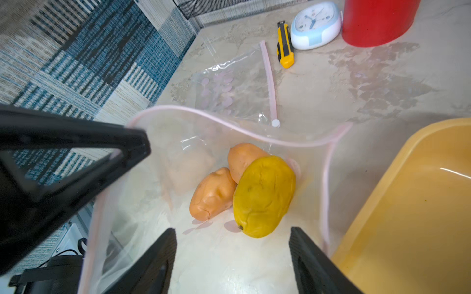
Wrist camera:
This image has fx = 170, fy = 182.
1. If this scene were split into depth-ordered layers for compositing, would the layer for the yellow round potato at pixel [264, 196] sit below the layer for the tan potatoes at pixel [213, 196]? Answer in JSON.
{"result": "no"}
2. Suppose someone insists the tan potatoes at pixel [213, 196] is not closer to the camera than the yellow round potato at pixel [264, 196]. Are they wrong or right? Answer in JSON.
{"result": "right"}
